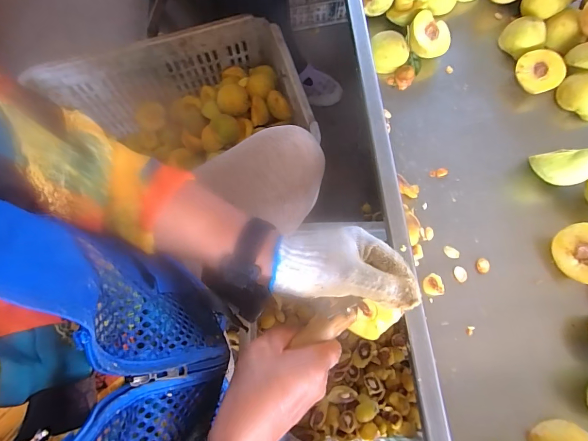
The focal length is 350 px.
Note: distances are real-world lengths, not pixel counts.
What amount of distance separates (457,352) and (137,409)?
0.337 m

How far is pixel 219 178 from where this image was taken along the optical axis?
0.428 metres

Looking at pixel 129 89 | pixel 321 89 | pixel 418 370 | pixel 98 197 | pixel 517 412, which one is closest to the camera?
pixel 98 197

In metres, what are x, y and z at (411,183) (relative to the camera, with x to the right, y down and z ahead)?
(0.153, -0.048, 0.449)

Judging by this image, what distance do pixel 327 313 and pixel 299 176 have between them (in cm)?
19.3

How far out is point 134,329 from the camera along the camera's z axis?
0.792 feet

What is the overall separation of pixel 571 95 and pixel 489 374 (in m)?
0.379

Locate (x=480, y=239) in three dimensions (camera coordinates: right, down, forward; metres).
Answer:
(0.228, 0.023, 0.422)

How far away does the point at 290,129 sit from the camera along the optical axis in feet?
1.482

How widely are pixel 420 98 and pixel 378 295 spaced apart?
0.323 metres

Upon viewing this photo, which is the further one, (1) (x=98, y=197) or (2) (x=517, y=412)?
(2) (x=517, y=412)

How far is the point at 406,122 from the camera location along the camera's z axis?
18.39 inches

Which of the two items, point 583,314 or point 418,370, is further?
point 583,314

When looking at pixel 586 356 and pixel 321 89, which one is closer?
pixel 586 356

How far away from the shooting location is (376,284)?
26.8cm

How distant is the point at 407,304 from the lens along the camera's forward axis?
0.262 m

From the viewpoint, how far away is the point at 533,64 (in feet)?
1.533

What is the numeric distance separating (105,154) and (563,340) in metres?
0.509

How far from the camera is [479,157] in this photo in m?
0.456

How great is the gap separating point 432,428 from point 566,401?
19.0cm

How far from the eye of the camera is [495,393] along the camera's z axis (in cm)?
39.3

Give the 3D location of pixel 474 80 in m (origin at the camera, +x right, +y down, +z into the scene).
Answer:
(0.251, -0.194, 0.479)

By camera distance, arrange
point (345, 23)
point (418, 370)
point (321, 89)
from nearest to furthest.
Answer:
point (418, 370) < point (321, 89) < point (345, 23)
